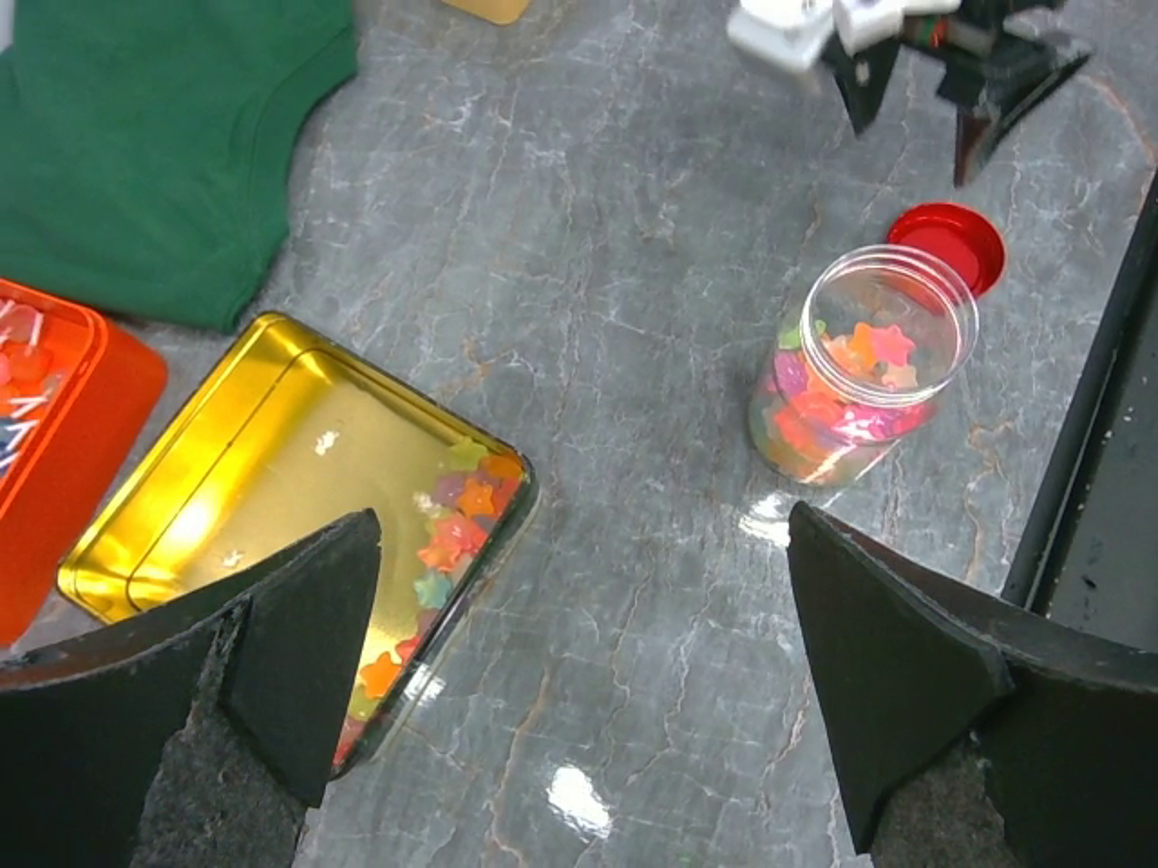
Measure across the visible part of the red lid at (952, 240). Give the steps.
Actual size ≈ 6.2 cm
Opposite edges: (907, 211), (1002, 272)
Size in the image = sqrt((1002 - 907)^2 + (272 - 211)^2) = 113 px
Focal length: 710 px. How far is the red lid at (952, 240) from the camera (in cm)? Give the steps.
Depth = focal length * actual size / size in the image = 710 * 6.2 / 113 = 39.0 cm
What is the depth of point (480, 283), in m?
0.423
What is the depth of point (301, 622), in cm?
10.9
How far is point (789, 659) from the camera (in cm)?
34.8
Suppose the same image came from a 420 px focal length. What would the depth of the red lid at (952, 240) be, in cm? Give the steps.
Depth = focal length * actual size / size in the image = 420 * 6.2 / 113 = 23.0 cm
